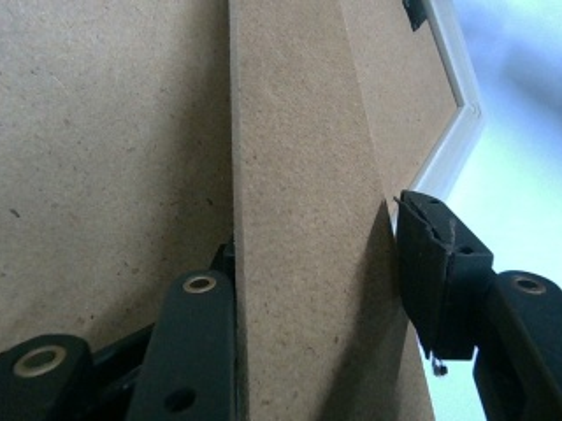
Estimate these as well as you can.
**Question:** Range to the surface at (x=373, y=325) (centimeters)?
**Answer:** 8.2 centimeters

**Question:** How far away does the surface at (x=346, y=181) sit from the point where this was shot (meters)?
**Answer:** 0.095 meters

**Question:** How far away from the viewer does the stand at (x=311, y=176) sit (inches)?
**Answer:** 3.6 inches

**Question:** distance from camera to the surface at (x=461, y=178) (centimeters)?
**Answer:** 21.1 centimeters

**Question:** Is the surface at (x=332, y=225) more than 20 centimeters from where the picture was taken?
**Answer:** no

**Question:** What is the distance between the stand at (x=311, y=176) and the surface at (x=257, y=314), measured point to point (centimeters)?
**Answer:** 3.6 centimeters

